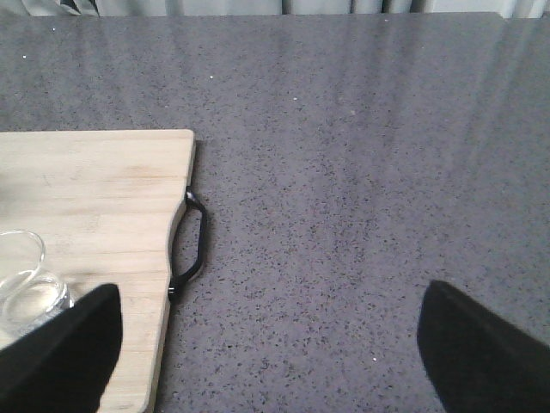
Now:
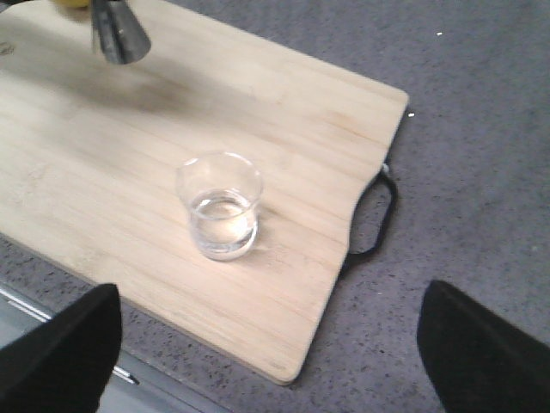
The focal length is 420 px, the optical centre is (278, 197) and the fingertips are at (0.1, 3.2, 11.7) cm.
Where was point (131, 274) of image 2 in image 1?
out of view
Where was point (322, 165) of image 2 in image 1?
[129, 214]
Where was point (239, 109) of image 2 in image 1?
[34, 199]
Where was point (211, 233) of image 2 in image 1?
[25, 317]
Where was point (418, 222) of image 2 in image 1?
[233, 226]
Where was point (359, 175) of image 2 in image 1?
[165, 208]
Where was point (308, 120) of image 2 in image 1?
[106, 182]
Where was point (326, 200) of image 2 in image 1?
[140, 242]
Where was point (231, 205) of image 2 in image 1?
[40, 286]
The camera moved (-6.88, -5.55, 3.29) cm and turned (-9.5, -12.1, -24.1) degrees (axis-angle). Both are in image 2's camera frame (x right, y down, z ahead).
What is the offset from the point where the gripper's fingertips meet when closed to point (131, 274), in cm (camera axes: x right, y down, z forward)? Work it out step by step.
Same point in image 1: out of view, so can't triangulate
Depth ≈ 27.5 cm
Right of the camera = (x − centre x) × depth / focal length = (131 − 278) × 27.5 / 420 = -9.6 cm
Down from the camera = (y − centre y) × depth / focal length = (274 − 197) × 27.5 / 420 = 5.0 cm
From the fingertips = (right, down, depth) − fingertips = (-9.6, 5.0, 27.5) − (0.1, 3.2, 11.7) = (-9.7, 1.8, 15.8) cm
Is that point where the fingertips would close? no
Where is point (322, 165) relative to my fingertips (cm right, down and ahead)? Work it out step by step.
Same point in image 1: (129, 214)
Lens distortion: small
Corrected for the turn = (129, 214) rotated by (9.5, 12.1, 24.1) degrees = (239, 104)
Disparity in x = 239 − 322 = -83 px
Pixels from centre = 239 − 278 = -39 px
Depth = (focal length × move right − pixels from centre × move ahead) / disparity = (420 × (-6.88) − (-39) × 3.29) / (-83) = (-2889.6 − (-128.31)) / (-83) = -2761.29 / (-83) = 33.3 cm
Right of the camera = (x − centre x) × depth / focal length = (322 − 278) × 33.3 / 420 = 3.5 cm
Down from the camera = (y − centre y) × depth / focal length = (165 − 197) × 33.3 / 420 = -2.5 cm
From the fingertips = (right, down, depth) − fingertips = (3.5, -2.5, 33.3) − (0.1, 3.2, 11.7) = (3.4, -5.7, 21.6) cm
Is that point where the fingertips would close? no
